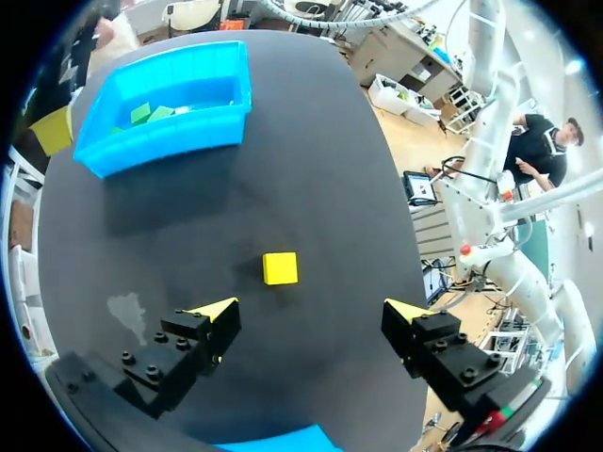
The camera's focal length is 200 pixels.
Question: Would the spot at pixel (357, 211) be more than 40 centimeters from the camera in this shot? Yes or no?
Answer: No

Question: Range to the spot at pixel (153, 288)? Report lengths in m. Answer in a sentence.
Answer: The spot at pixel (153, 288) lies at roughly 0.161 meters from the camera.

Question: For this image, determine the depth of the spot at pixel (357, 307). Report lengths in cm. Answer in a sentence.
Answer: From where the picture was taken, the spot at pixel (357, 307) is about 24.0 centimeters away.

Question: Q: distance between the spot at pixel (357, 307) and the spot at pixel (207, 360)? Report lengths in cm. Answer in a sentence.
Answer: The vector from the spot at pixel (357, 307) to the spot at pixel (207, 360) has a length of 21.2 centimeters.

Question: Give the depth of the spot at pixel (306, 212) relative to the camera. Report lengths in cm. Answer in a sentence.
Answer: From where the picture was taken, the spot at pixel (306, 212) is about 24.1 centimeters away.

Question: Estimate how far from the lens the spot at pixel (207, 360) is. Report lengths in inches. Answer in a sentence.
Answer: In this image, the depth of the spot at pixel (207, 360) is roughly 2.4 inches.

